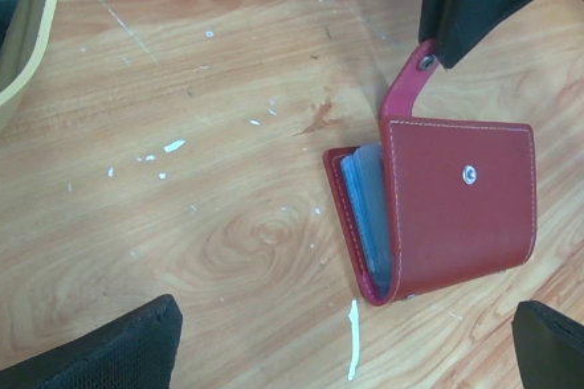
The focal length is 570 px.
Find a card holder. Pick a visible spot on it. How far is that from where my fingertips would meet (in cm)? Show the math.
Where the fingertips would meet: pixel (347, 310), depth: about 14.9 cm
Card holder: pixel (458, 163), depth: about 26.2 cm
Forward = object depth - fingertip depth = 26.2 - 14.9 = 11.3 cm
Right of the fingertips: about 5.0 cm
Down from the fingertips: about -5.3 cm
Distance = sqrt(forward^2 + right^2 + down^2) = sqrt(11.3^2 + 5.0^2 + (-5.3)^2) = 13.4 cm
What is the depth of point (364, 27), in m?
0.29
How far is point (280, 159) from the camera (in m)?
0.24
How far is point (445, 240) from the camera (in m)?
0.26
